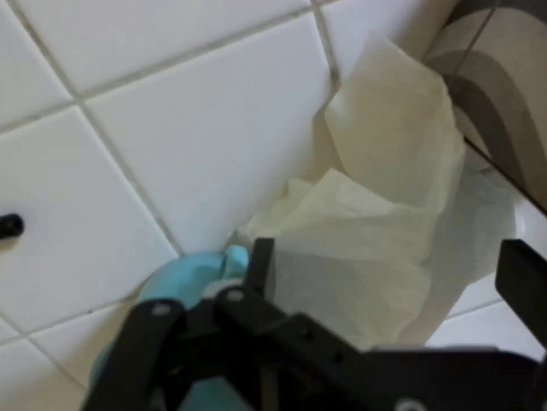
If I'm looking through this camera, how far away is point 182,314?
A) 6.3 centimetres B) 10.9 centimetres
Answer: B
Camera distance of point 115,247?
A) 12.2 centimetres B) 23.4 centimetres C) 6.3 centimetres D) 3.3 centimetres
Answer: B
From this vantage point, how far off is point 20,147?
A) 20.1 centimetres B) 9.2 centimetres
Answer: A
Report the point-to-point distance between point 182,314 and point 534,391.
A) 27.3 centimetres B) 8.0 centimetres C) 50.6 centimetres D) 14.8 centimetres
Answer: B
How far does point 539,25 sit from point 115,247?
A) 41.0 centimetres B) 21.5 centimetres
Answer: B
Between point 20,147 and point 199,213, what's the distance?
A) 1.4 centimetres B) 2.5 centimetres C) 4.6 centimetres D) 8.5 centimetres
Answer: D
Tell which is farther away: point 534,391 or point 272,84.
A) point 272,84 B) point 534,391
Answer: A
